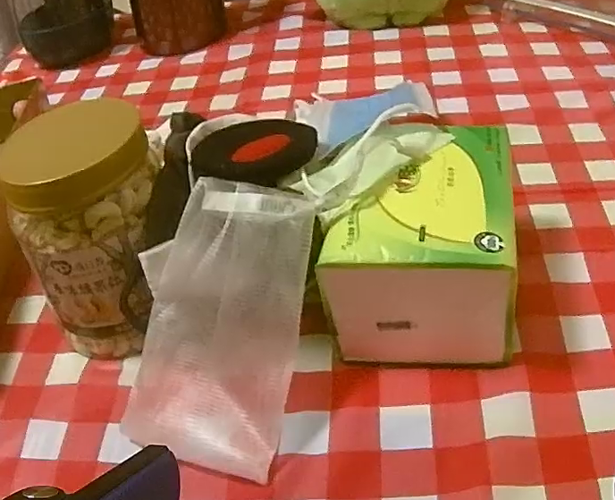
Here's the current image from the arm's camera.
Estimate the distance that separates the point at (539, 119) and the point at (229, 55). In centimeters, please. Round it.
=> approximately 36 centimeters
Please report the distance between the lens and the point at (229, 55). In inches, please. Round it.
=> approximately 29 inches
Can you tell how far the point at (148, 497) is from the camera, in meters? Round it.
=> approximately 0.12 meters
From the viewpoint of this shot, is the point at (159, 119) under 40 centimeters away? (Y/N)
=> N
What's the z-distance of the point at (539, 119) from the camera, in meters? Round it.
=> approximately 0.54 meters
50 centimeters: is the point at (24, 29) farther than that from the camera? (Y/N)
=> Y
